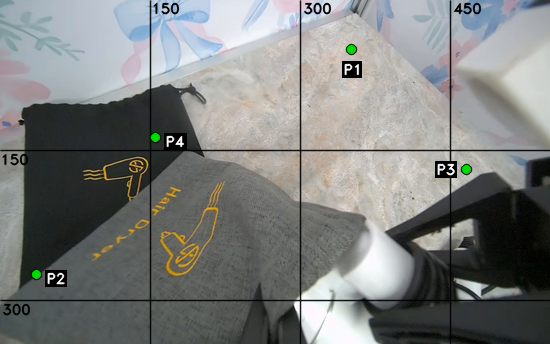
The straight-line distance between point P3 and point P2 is 654mm.
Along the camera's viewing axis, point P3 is 390mm out.
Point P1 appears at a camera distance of 470mm.
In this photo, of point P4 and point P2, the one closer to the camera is point P2.
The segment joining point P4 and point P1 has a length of 449mm.
